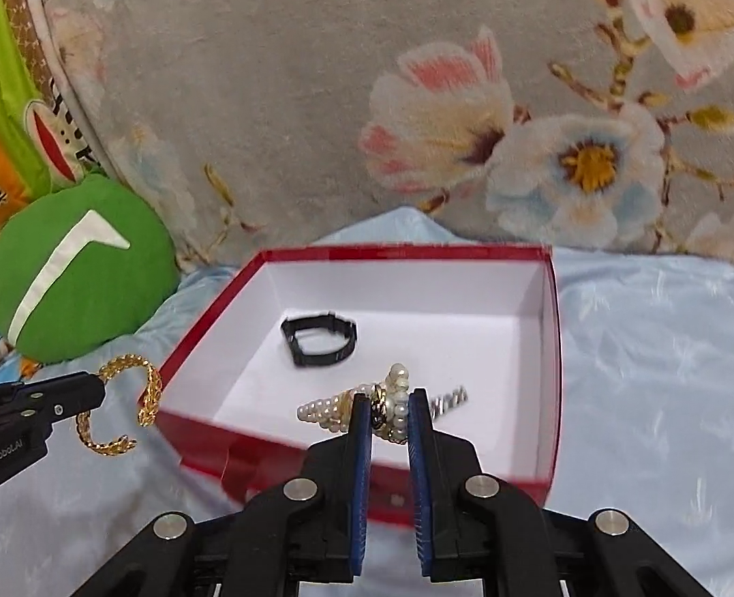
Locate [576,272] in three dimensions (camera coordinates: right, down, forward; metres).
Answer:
(0.230, -0.029, 0.423)

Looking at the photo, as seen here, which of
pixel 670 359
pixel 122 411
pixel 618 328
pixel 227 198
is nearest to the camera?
pixel 670 359

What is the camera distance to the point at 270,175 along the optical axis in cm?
52.6

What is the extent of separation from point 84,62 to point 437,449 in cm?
69.2

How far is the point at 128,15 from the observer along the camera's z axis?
0.39m

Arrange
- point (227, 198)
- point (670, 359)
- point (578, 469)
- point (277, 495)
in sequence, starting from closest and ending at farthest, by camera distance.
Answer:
1. point (277, 495)
2. point (578, 469)
3. point (670, 359)
4. point (227, 198)

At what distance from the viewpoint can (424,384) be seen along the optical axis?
0.39 meters

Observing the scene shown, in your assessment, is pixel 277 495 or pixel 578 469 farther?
pixel 578 469

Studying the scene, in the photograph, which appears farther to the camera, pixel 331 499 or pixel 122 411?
pixel 122 411

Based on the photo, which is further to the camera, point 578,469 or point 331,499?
point 578,469

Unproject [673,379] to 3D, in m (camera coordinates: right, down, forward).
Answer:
(0.299, 0.079, 0.329)

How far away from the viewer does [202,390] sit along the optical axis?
1.292 ft

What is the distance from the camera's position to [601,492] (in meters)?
0.27

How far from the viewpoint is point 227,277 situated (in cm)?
62.8

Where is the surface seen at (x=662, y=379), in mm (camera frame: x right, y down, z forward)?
(288, 79, 334)

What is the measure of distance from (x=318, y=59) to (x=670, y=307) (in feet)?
1.52

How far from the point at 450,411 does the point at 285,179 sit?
35.4 cm

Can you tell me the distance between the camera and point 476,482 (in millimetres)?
73

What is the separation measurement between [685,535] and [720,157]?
38.6 cm

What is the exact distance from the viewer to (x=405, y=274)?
0.45 meters

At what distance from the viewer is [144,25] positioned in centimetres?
39.9

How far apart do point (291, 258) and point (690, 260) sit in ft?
1.62

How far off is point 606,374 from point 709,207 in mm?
251
